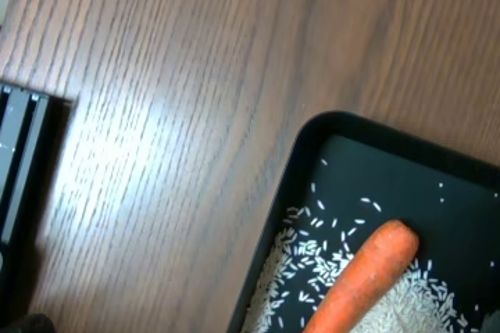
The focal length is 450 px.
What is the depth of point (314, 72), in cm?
30.7
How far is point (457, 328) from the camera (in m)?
0.301
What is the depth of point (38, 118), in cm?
29.7
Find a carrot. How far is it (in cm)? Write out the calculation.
Pixel: (372, 272)
Edges: (326, 293), (358, 319)
Span in pixels = √((358 − 326)² + (319 − 293)²) = 41 px
Actual span ≈ 2.6 cm
Distance from the camera = focal length × actual span / span in pixels = 450 × 2.6 / 41 = 28.5 cm
